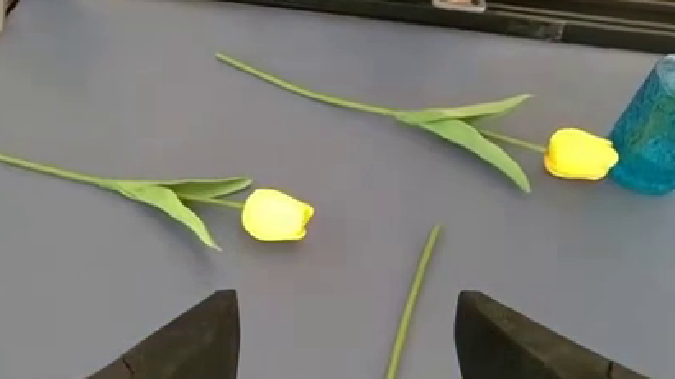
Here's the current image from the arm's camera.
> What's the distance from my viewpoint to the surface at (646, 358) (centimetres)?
32.6
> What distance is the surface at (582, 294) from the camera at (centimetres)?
35.1
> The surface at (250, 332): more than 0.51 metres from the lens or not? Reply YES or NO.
NO
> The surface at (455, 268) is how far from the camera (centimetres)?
35.5
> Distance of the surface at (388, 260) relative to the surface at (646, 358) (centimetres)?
16.5
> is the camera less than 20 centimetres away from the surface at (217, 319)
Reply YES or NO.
YES
